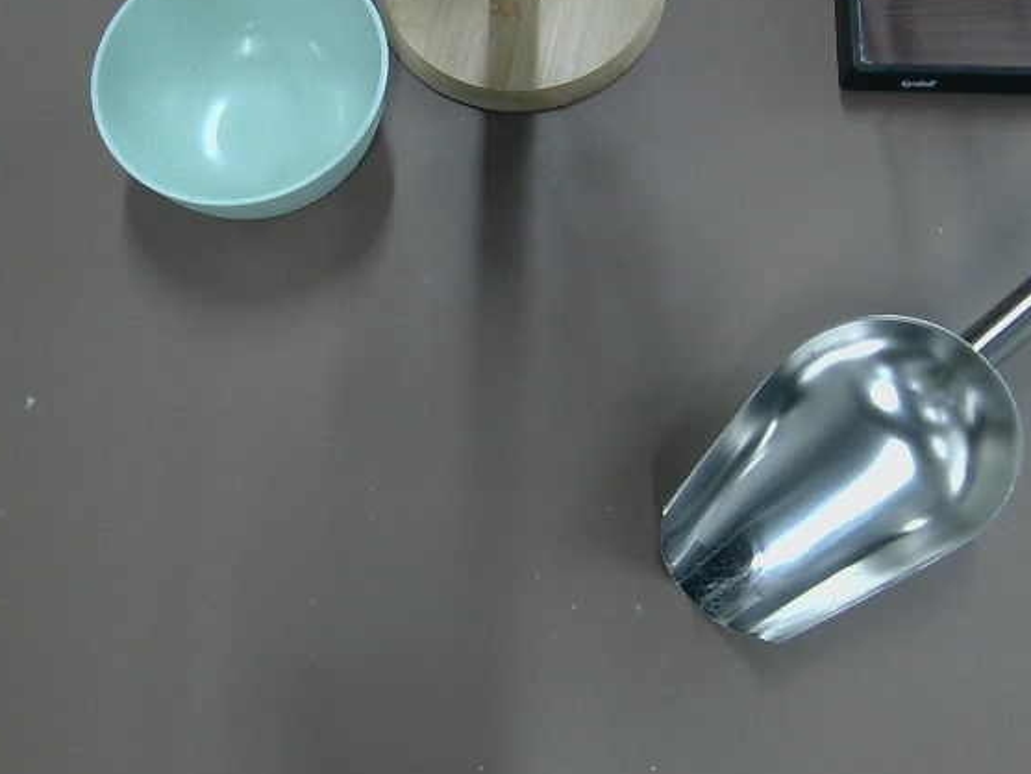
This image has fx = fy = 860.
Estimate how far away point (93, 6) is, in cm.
46.3
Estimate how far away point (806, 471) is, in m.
0.356
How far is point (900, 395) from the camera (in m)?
0.355
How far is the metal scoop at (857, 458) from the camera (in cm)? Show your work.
True span ≈ 14.9 cm
Edges: (666, 561), (1002, 381)
Span in the image = √((1002 − 666)² + (561 − 381)²) = 381 px
Distance from the camera = focal length × true span ÷ span in the image = 860 × 14.9 ÷ 381 = 33.6 cm
